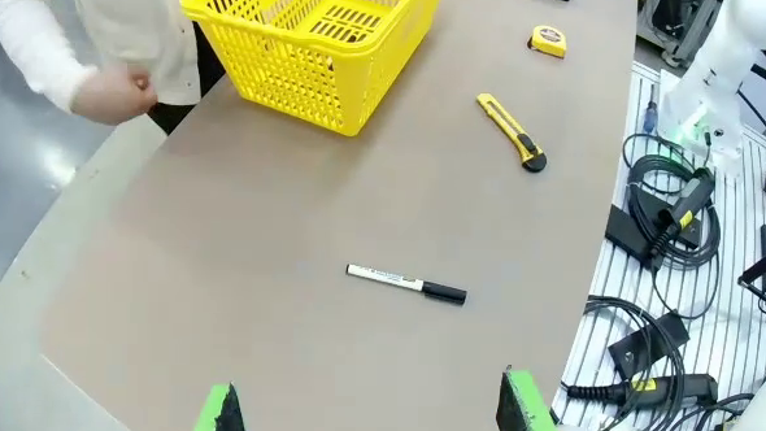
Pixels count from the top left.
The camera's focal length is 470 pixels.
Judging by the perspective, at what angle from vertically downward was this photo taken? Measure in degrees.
30
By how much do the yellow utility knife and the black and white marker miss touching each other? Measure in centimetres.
20.0
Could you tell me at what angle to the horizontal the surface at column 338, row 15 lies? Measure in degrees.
2
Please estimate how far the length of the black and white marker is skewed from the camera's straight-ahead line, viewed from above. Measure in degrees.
78
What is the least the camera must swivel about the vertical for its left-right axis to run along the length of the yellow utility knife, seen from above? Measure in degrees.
63
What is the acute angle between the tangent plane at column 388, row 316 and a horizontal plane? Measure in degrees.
0
